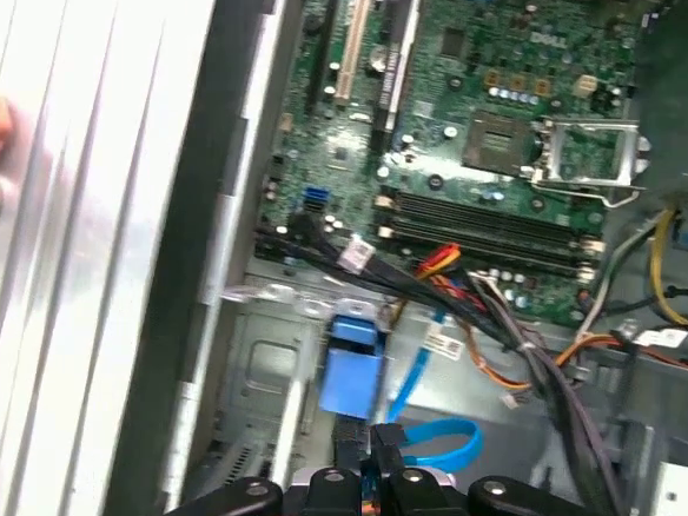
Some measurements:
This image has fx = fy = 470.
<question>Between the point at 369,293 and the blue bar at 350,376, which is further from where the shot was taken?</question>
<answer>the point at 369,293</answer>
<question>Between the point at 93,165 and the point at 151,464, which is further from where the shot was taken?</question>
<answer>the point at 93,165</answer>
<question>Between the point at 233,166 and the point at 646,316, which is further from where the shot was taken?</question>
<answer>the point at 646,316</answer>
